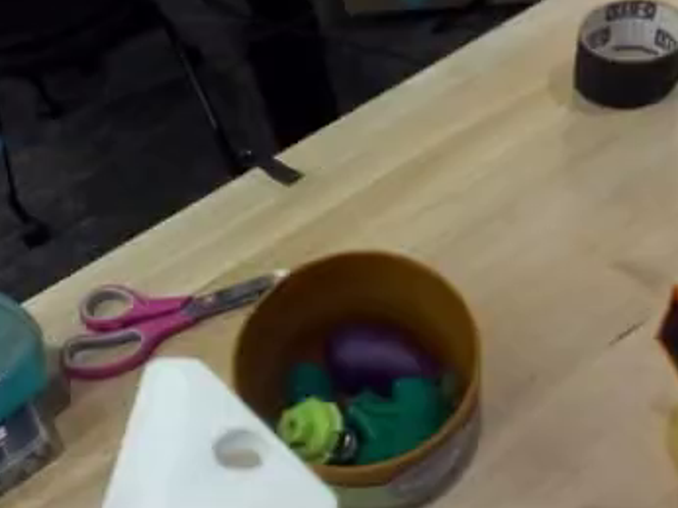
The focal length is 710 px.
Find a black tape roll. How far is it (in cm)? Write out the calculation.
Pixel: (635, 32)
Endpoints: (631, 0), (631, 106)
Size in pixels = 106 - 0 = 106 px
True size ≈ 9.4 cm
Depth = focal length × true size / size in pixels = 710 × 9.4 / 106 = 63.0 cm
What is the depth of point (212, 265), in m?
0.59
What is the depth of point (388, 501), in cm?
40.4
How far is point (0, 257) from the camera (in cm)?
212.3
